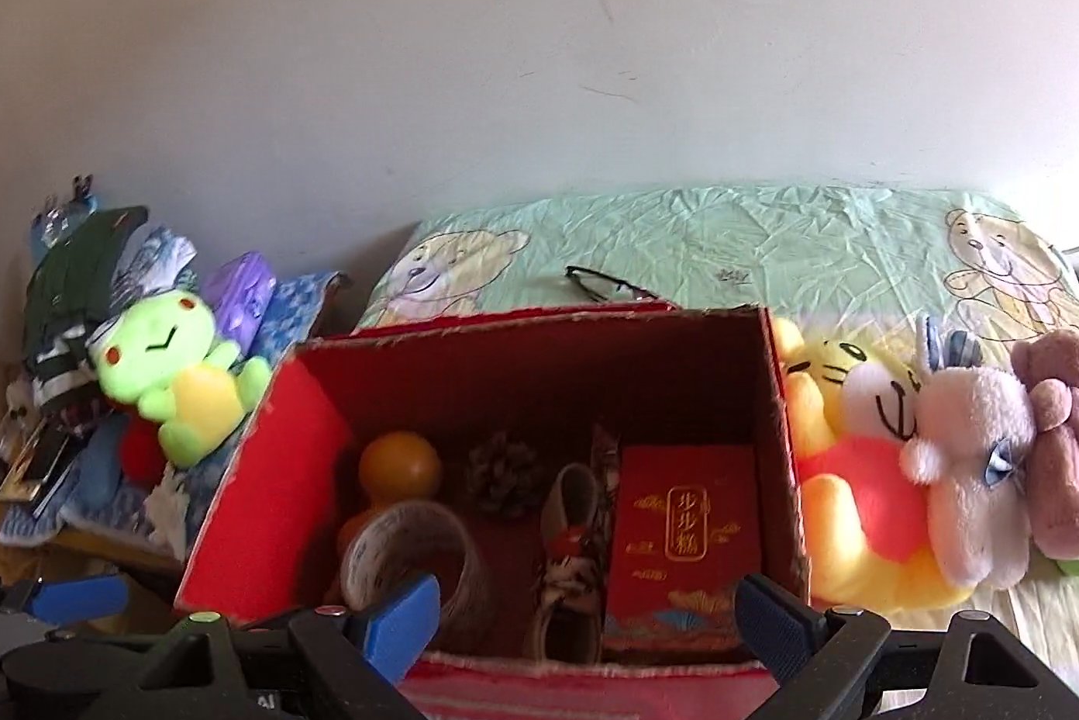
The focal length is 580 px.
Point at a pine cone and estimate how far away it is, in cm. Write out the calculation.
Location: (504, 474)
Endpoints: (483, 512), (526, 443)
Size in the image = √((526 - 483)² + (512 - 443)²) = 81 px
Physical size ≈ 5.0 cm
Depth = focal length × physical size / size in the image = 580 × 5.0 / 81 = 35.8 cm
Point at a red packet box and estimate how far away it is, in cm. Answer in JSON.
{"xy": [684, 548], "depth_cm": 29.4}
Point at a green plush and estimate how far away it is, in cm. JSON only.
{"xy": [173, 377], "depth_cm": 42.3}
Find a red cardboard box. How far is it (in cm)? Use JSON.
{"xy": [266, 509], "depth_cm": 29.1}
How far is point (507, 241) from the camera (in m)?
0.582
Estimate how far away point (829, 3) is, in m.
0.415
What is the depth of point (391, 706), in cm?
6.3
